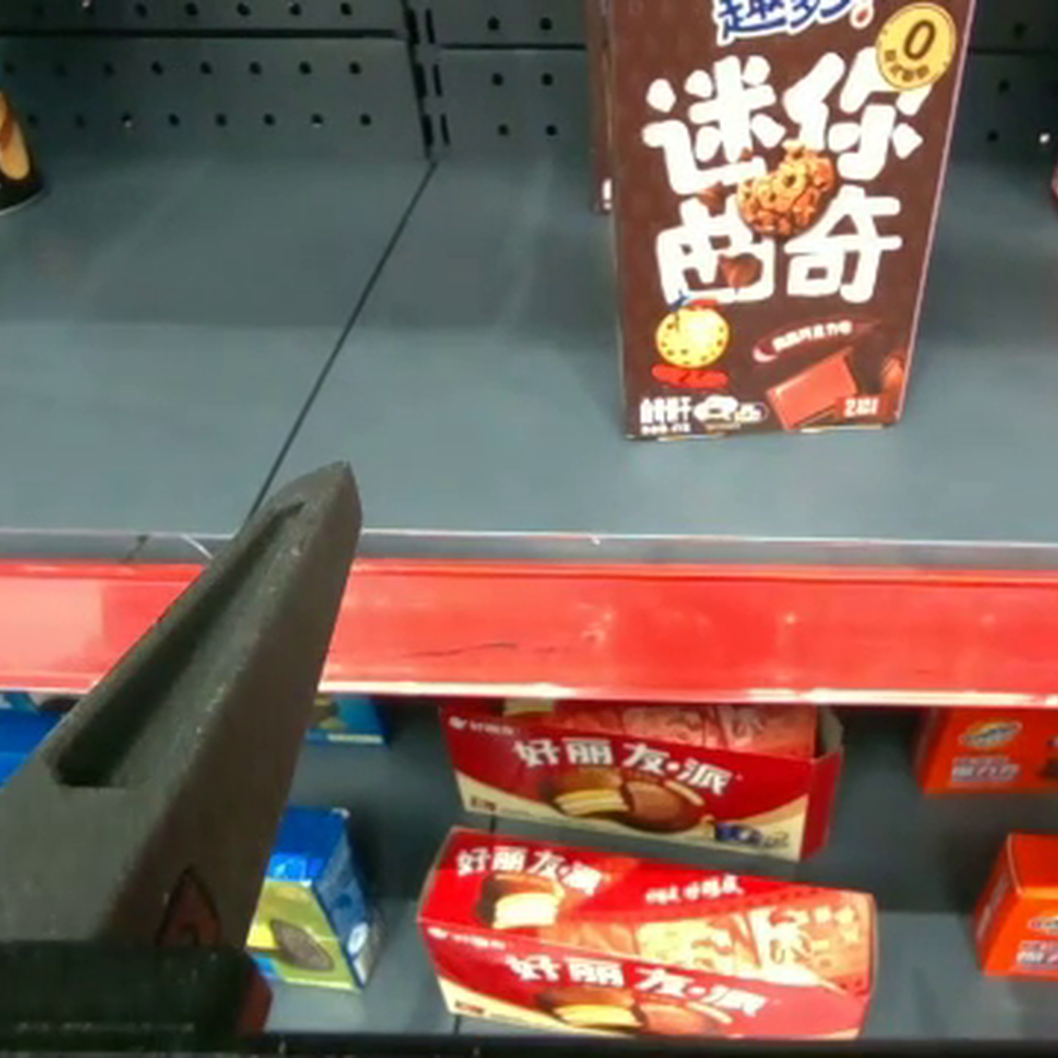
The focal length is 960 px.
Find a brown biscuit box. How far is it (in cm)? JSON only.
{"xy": [783, 101], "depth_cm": 24.4}
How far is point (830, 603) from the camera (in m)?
0.263
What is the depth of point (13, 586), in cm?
26.7
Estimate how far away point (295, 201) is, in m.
0.430
